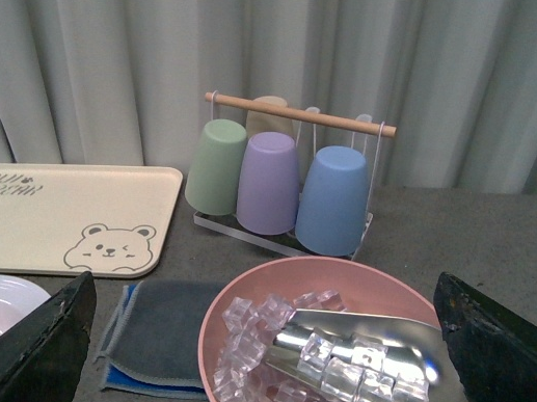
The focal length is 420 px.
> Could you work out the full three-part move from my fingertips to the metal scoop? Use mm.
137 millimetres to the right, 186 millimetres down and 131 millimetres forward
